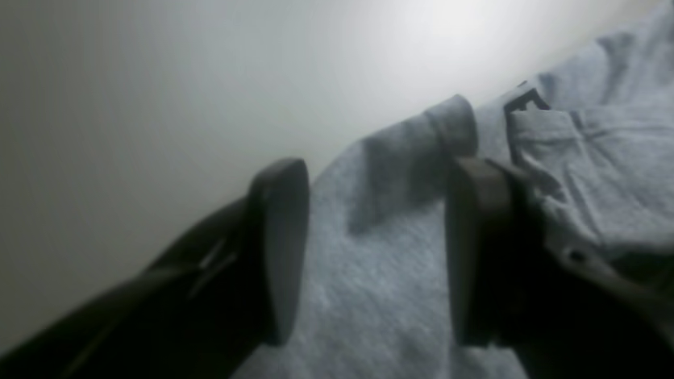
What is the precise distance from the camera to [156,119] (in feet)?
0.685

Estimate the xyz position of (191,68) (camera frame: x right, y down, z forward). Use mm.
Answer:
(-68, -57, 221)

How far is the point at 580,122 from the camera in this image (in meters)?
0.250

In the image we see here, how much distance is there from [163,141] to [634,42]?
307 millimetres

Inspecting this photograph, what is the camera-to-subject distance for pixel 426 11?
267 mm

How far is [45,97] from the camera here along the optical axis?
0.202 meters

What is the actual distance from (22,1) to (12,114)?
0.056 meters

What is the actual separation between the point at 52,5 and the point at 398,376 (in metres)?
0.225

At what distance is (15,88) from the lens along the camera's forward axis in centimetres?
20.0

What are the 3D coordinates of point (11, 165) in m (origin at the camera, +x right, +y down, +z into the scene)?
(-0.128, -0.009, 0.190)

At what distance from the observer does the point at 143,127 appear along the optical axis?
206 millimetres

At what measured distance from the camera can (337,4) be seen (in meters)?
0.254

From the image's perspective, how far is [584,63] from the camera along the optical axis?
273 mm

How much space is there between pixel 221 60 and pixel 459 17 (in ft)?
0.482

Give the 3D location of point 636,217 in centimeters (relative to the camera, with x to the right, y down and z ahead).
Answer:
(16.0, 1.5, 21.5)

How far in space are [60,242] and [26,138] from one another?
0.152 feet

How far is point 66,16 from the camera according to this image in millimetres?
216

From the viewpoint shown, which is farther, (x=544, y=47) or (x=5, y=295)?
(x=544, y=47)

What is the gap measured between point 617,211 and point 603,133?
54mm

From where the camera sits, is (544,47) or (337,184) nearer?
(337,184)

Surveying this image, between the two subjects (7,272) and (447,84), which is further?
(447,84)
